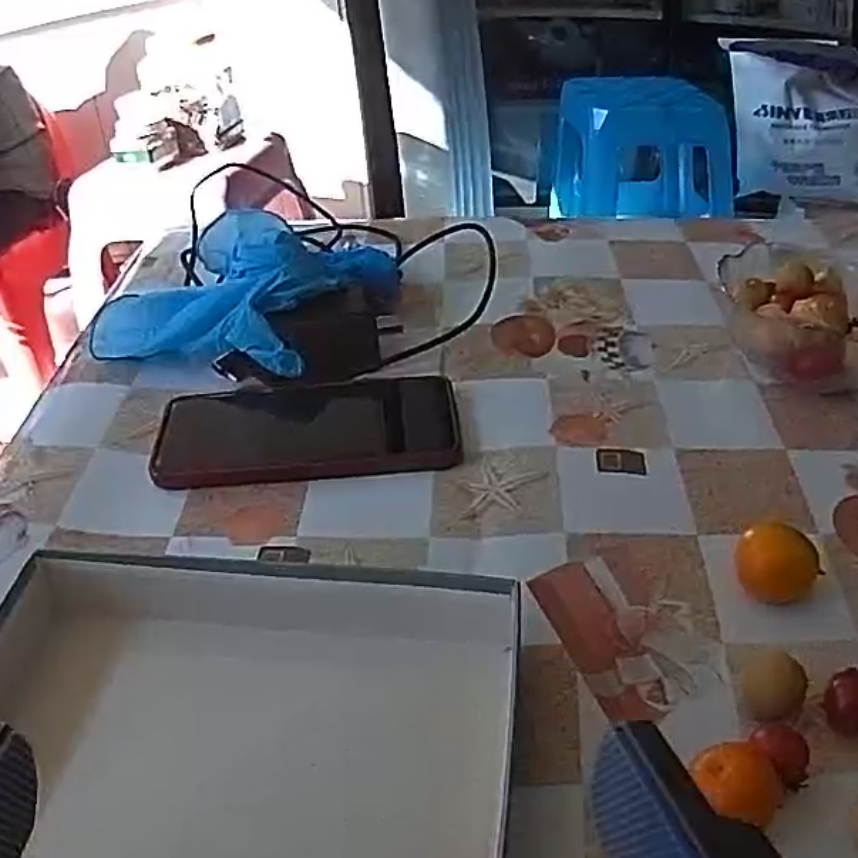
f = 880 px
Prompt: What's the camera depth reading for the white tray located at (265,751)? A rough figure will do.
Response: 0.32 m

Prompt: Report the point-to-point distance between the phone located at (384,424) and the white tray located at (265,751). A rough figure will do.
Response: 0.20 m

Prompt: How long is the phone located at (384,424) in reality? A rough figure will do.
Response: 0.16 m

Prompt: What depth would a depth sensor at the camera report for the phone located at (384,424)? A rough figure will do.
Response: 0.45 m

